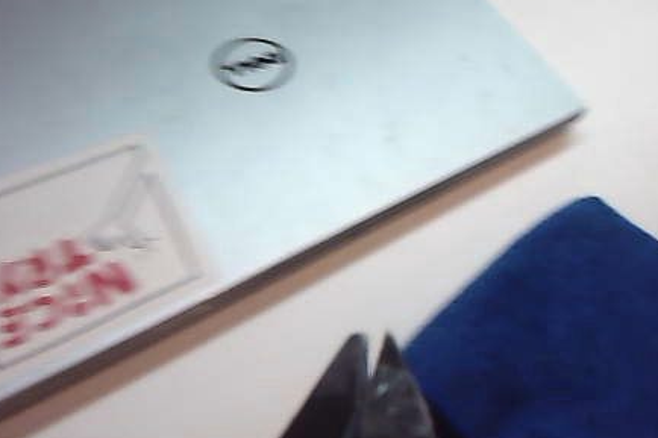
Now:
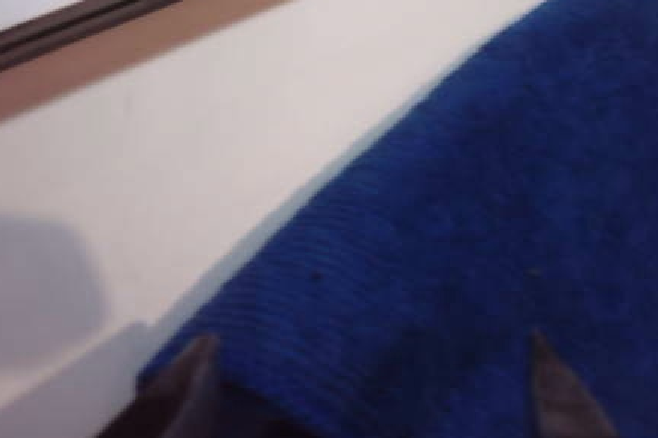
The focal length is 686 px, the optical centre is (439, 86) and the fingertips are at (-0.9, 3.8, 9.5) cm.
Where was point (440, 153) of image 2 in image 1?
[491, 295]
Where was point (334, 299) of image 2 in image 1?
[445, 353]
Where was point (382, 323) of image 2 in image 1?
[466, 367]
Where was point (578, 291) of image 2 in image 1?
[571, 369]
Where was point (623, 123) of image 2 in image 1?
[588, 279]
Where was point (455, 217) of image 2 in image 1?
[500, 326]
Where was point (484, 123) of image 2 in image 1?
[513, 281]
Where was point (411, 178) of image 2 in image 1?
[477, 306]
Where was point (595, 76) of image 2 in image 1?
[569, 255]
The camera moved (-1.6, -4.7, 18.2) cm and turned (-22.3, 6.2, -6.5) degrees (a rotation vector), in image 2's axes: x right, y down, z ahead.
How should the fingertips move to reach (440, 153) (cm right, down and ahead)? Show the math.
Match in image 1: (491, 295)
Lens distortion: small
With the camera's turn undone = (491, 295) rotated by (22.3, -6.2, 6.5) degrees = (407, 22)
Parallax in y = 22 - 153 = -131 px
Pixels from centre = 22 - 86 = -64 px
Depth = (focal length * move down - pixels from centre * move ahead) / parallax = (686 * (-4.7) - (-64) * 18.2) / (-131) = (-3224.2 - (-1164.8)) / (-131) = -2059.4 / (-131) = 15.7 cm
Right of the camera = (x - centre x) * depth / focal length = (440 - 439) * 15.7 / 686 = 0.0 cm
Down from the camera = (y - centre y) * depth / focal length = (153 - 86) * 15.7 / 686 = 1.5 cm
From the fingertips = (right, down, depth) - fingertips = (0.0, 1.5, 15.7) - (-0.9, 3.8, 9.5) = (0.9, -2.3, 6.2) cm
If I closed now, would that point be between the fingertips? no
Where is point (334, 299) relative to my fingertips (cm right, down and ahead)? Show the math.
Match in image 1: (445, 353)
Lens distortion: small
With the camera's turn undone = (445, 353) rotated by (22.3, -6.2, 6.5) degrees = (358, 70)
Parallax in y = 70 - 299 = -229 px
Pixels from centre = 70 - 86 = -16 px
Depth = (focal length * move down - pixels from centre * move ahead) / parallax = (686 * (-4.7) - (-16) * 18.2) / (-229) = (-3224.2 - (-291.2)) / (-229) = -2933 / (-229) = 12.8 cm
Right of the camera = (x - centre x) * depth / focal length = (334 - 439) * 12.8 / 686 = -2.0 cm
Down from the camera = (y - centre y) * depth / focal length = (299 - 86) * 12.8 / 686 = 4.0 cm
From the fingertips = (right, down, depth) - fingertips = (-2.0, 4.0, 12.8) - (-0.9, 3.8, 9.5) = (-1.1, 0.2, 3.3) cm
If I closed now, would that point be between the fingertips? no
